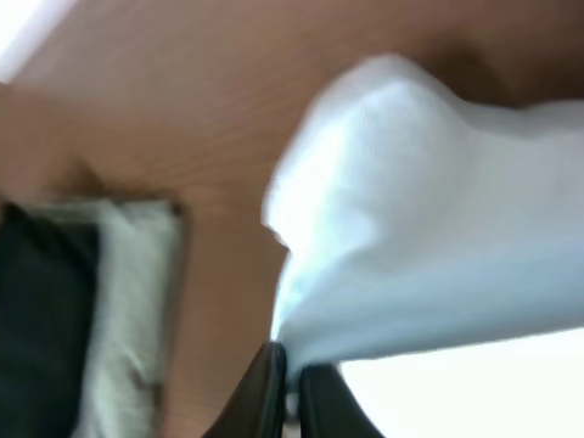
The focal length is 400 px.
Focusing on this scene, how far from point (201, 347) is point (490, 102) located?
9.86 inches

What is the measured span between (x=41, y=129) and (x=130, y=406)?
0.37 m

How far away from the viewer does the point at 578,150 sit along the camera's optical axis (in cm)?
15.2

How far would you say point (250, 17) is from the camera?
28.5 cm

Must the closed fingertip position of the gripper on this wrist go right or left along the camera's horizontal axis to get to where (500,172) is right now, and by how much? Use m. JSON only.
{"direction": "right", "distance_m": 0.088}

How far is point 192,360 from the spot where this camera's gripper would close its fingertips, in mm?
235

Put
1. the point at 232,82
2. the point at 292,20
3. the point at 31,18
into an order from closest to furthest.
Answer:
the point at 292,20, the point at 232,82, the point at 31,18

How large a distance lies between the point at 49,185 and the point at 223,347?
1.096ft

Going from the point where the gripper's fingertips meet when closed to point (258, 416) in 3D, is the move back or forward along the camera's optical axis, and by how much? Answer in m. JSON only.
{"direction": "back", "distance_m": 0.036}

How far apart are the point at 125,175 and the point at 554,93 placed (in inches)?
13.27

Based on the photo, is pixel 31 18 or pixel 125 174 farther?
pixel 31 18

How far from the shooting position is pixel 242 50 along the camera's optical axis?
28.8 cm

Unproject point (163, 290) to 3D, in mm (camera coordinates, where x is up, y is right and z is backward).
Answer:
(-58, -105, -321)

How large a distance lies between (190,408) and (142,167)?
20.8cm

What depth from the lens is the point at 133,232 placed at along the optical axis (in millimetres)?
310

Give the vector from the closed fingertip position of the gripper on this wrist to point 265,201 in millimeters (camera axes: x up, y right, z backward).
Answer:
(46, -15, -172)

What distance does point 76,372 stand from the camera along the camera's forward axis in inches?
11.92

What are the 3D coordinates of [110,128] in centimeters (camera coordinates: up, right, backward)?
(9.1, -18.3, -39.2)

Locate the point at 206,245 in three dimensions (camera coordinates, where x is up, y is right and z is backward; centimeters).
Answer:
(-2.0, -6.6, -30.1)

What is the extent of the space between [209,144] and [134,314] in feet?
0.48

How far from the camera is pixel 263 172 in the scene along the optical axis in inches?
10.66

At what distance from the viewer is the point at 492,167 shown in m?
0.16

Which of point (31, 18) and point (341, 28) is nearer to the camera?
point (341, 28)

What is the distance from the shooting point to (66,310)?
306mm

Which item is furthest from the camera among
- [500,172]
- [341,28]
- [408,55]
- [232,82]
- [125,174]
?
[125,174]

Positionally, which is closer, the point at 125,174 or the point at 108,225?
the point at 108,225

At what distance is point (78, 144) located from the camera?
431mm
